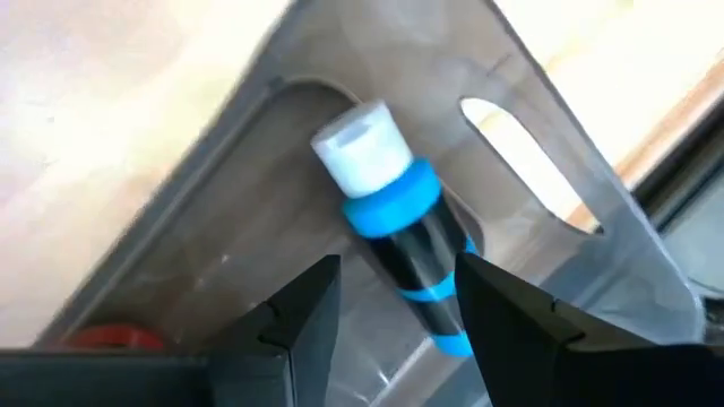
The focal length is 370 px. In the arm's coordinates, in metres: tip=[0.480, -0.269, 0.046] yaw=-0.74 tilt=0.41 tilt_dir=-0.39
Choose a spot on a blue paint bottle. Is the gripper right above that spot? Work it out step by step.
Blue paint bottle: pixel (390, 209)
Spot straight below the gripper: (389, 254)
Offset right in the image: about 0.000 m
Offset up in the image: about 0.015 m
Image right, in the arm's axes = (cos(yaw), sin(yaw)) = (cos(-0.74), sin(-0.74)) = (0.738, -0.674)
Image up, in the arm's axes = (-sin(yaw), cos(yaw)) = (0.674, 0.738)
Move = offset right * image right + offset up * image up = 0.000 * (0.738, -0.674) + 0.015 * (0.674, 0.738) = (0.010, 0.011) m
New position = tip + move = (0.480, -0.269) + (0.010, 0.011) = (0.490, -0.258) m
Length of the move = sqrt(0.010^2 + 0.011^2) = 0.015 m
Lined up (within 0.02 m)? 0.015 < 0.02, so yes
